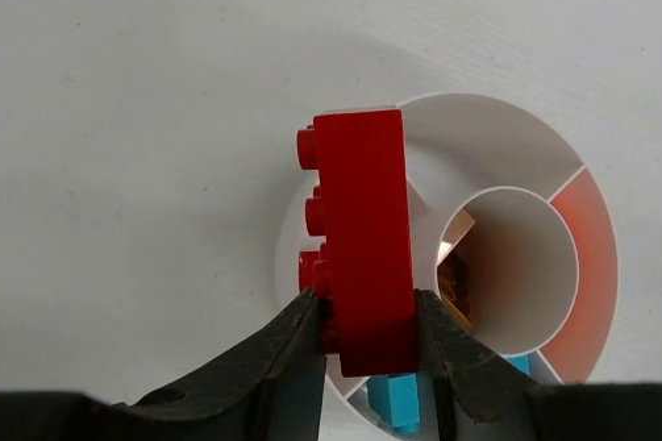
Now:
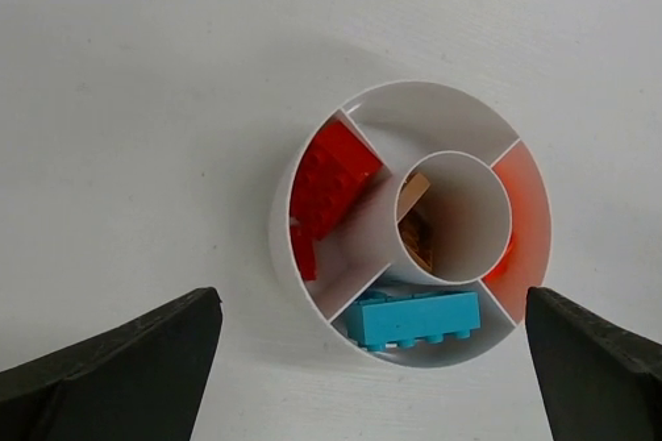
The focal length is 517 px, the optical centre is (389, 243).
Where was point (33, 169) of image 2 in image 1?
[5, 178]
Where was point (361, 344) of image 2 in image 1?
[385, 421]
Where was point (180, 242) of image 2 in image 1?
[175, 270]
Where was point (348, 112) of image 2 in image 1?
hidden
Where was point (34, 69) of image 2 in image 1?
[11, 60]
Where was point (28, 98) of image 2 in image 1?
[2, 94]
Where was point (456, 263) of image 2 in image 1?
[503, 320]
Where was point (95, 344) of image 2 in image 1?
on the gripper
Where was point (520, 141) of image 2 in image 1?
[585, 168]
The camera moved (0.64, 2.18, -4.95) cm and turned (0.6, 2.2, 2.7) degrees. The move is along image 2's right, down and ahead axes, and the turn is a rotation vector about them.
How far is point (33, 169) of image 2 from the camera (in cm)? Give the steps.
Same point in image 1: (5, 178)
Lens distortion: small
Corrected for the turn = (5, 178) rotated by (-0.6, -2.2, -2.7) degrees = (-29, 201)
Disparity in x = -29 − 33 = -62 px
Pixels from centre = -29 − 389 = -418 px
Depth = (focal length × move right − pixels from centre × move ahead) / disparity = (517 × 0.64 − (-418) × (-4.95)) / (-62) = (330.88 − 2069.1) / (-62) = -1738.22 / (-62) = 28.0 cm
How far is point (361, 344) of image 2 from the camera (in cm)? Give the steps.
Same point in image 1: (385, 421)
Lens distortion: small
Corrected for the turn = (385, 421) rotated by (-0.6, -2.2, -2.7) degrees = (374, 428)
Disparity in y = 428 − 344 = 84 px
Pixels from centre = 428 − 243 = 185 px
Depth = (focal length × move down − pixels from centre × move ahead) / disparity = (517 × 2.18 − 185 × (-4.95)) / 84 = (1127.06 − (-915.75)) / 84 = 2042.81 / 84 = 24.3 cm
